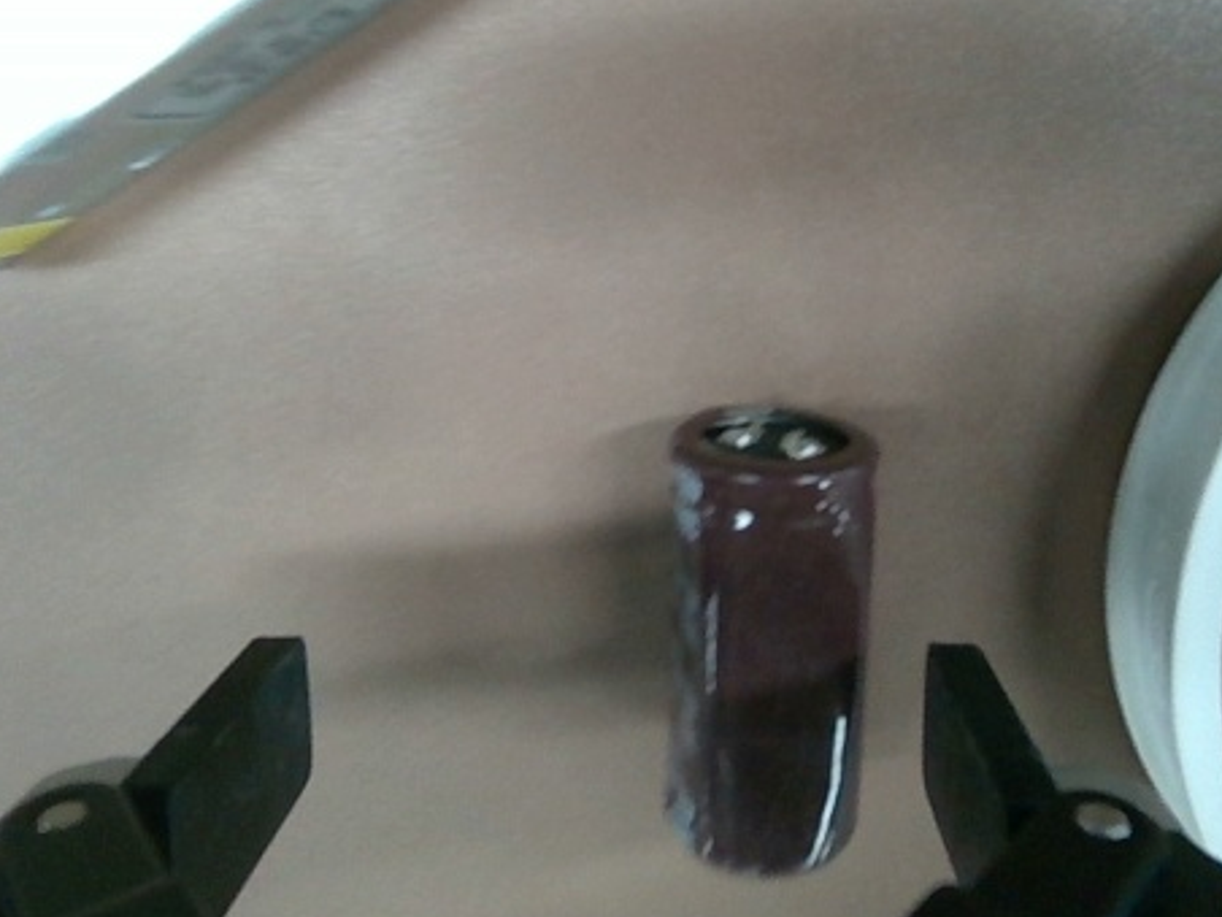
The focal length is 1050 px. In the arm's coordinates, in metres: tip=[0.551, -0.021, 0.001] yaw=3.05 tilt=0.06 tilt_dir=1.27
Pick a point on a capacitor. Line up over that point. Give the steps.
Capacitor: pixel (771, 685)
Where the gripper would land: (620, 670)
Offset right in the picture ≈ 0.023 m
Offset up in the picture ≈ 0.011 m
Picture right, in the arm's axes = (cos(yaw), sin(yaw)) = (cos(3.05), sin(3.05)) = (-0.996, 0.091)
Picture up, in the arm's axes = (-sin(yaw), cos(yaw)) = (-0.091, -0.996)
Move = offset right * picture right + offset up * picture up = 0.023 * (-0.996, 0.091) + 0.011 * (-0.091, -0.996) = (-0.024, -0.009) m
Goal = tip + move = (0.551, -0.021) + (-0.024, -0.009) = (0.527, -0.030) m
Length of the move = sqrt((-0.024)^2 + (-0.009)^2) = 0.026 m
Already lined up (within 0.02 m)? 0.026 >= 0.02, so no
